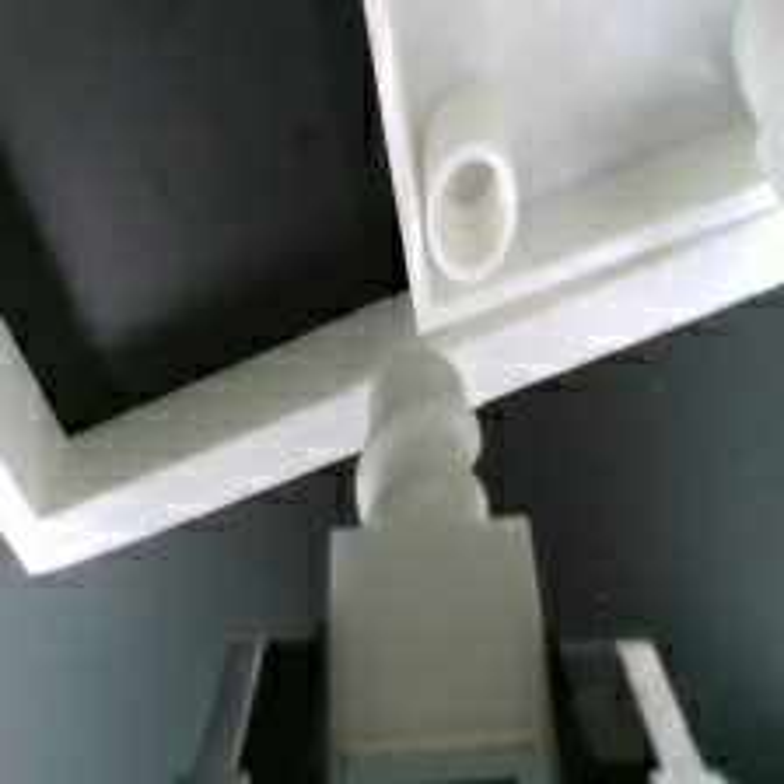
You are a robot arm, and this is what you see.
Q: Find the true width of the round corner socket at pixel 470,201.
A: Around 3.2 cm, I'd say.
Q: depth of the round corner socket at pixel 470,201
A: Roughly 22.2 cm from the viewpoint.
